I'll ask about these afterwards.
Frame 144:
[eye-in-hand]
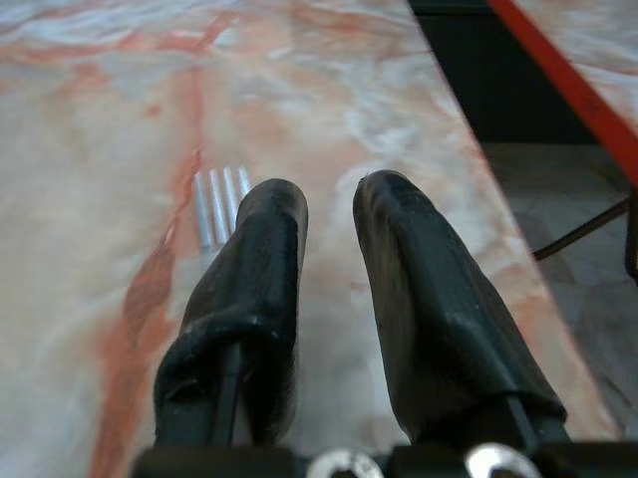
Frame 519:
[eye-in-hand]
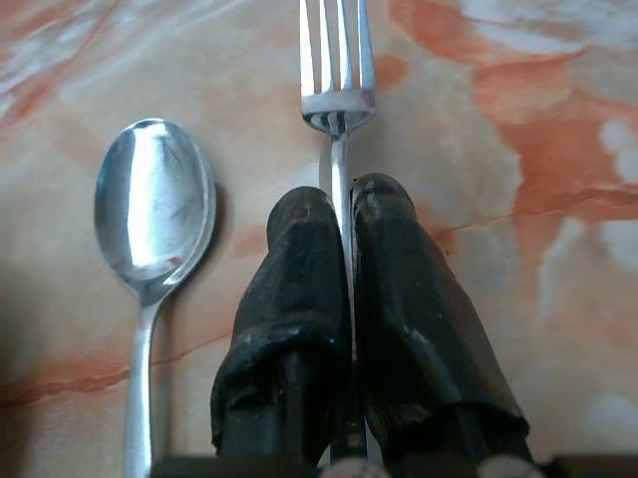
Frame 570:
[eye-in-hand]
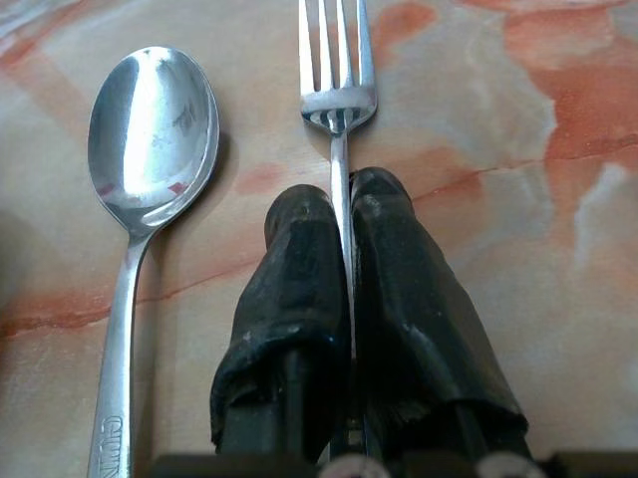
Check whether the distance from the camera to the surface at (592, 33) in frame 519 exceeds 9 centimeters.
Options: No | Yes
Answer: Yes
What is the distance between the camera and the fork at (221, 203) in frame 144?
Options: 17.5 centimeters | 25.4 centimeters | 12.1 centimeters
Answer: 17.5 centimeters
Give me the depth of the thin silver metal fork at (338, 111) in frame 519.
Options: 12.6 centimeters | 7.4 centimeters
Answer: 12.6 centimeters
